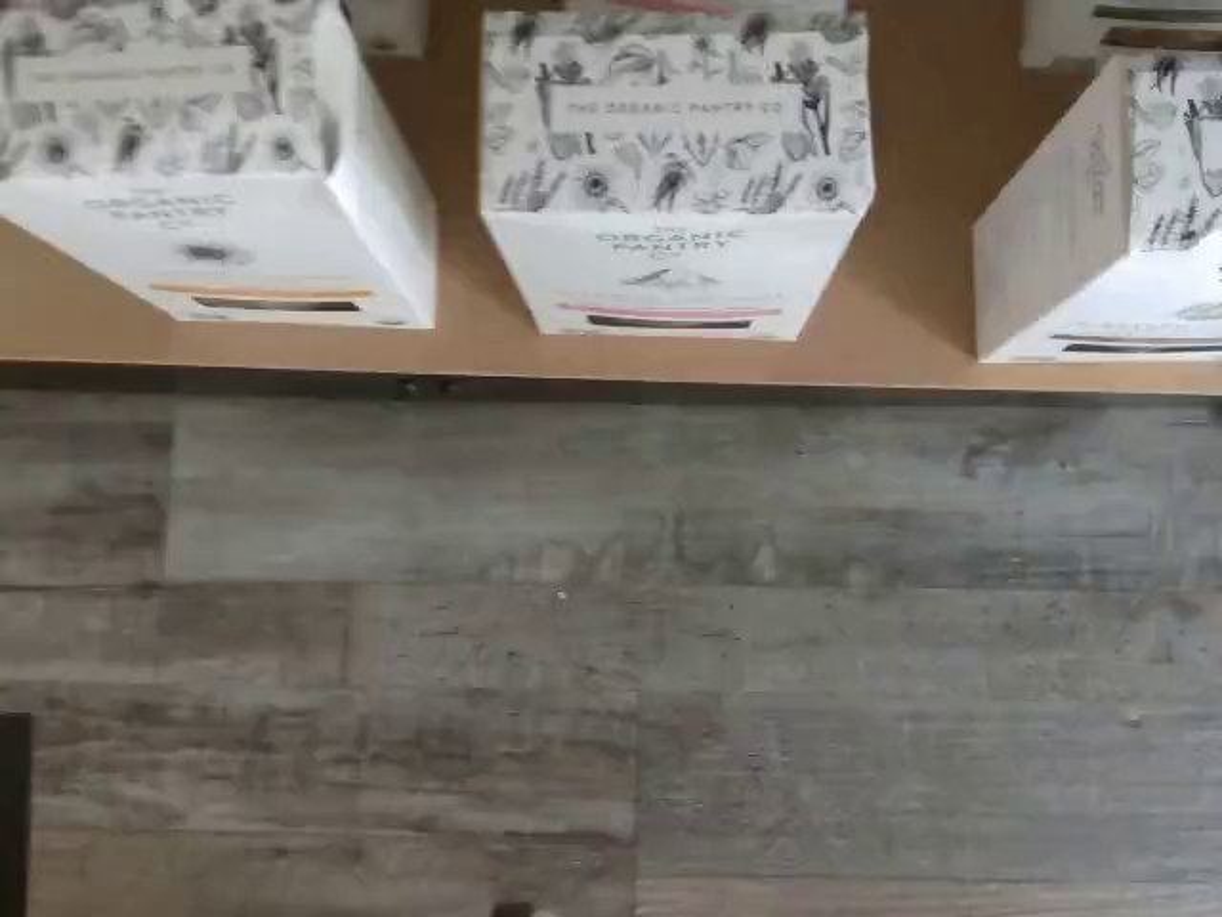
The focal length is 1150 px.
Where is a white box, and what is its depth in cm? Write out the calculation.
Pixel: (680, 163)
Edge pixels: (482, 172), (873, 179)
Size in pixels = √((873 - 482)² + (179 - 172)²) = 391 px
Real size ≈ 12.1 cm
Distance = focal length · real size / size in pixels = 1150 · 12.1 / 391 = 35.6 cm
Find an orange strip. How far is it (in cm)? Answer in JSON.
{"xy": [163, 287], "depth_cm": 47.8}
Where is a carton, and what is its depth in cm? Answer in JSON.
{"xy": [1100, 239], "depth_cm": 36.9}
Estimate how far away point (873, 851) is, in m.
0.572
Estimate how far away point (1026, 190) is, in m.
0.447
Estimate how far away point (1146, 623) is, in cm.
58.3
